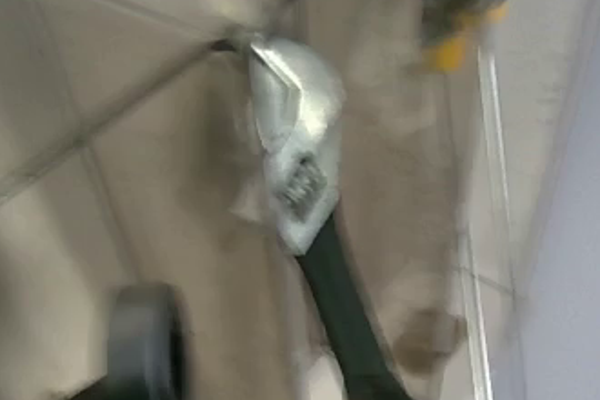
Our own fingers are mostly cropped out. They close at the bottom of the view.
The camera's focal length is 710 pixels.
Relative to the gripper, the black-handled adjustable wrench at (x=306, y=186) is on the right.
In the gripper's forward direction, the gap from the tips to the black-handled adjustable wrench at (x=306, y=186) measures 7.4 centimetres.
